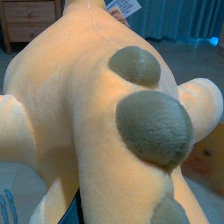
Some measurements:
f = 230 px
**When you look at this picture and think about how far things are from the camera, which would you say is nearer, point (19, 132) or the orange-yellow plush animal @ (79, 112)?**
The orange-yellow plush animal @ (79, 112).

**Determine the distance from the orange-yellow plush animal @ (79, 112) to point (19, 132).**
2.6 in.

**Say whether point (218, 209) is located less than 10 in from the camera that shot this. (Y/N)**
N.

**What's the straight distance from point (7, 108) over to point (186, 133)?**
3.9 in.

